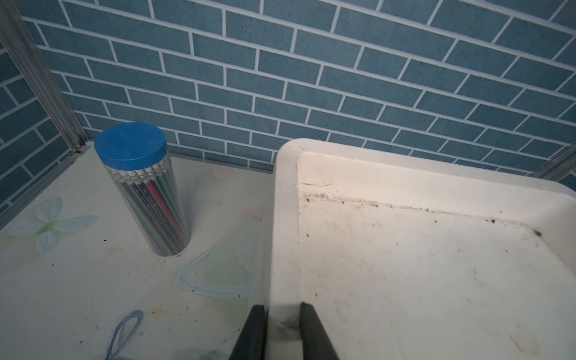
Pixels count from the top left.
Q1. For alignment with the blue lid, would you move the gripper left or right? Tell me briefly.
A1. That's left.

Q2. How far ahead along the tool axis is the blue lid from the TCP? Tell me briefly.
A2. Close to 15.6 cm.

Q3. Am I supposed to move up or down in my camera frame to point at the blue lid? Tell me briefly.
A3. It's up.

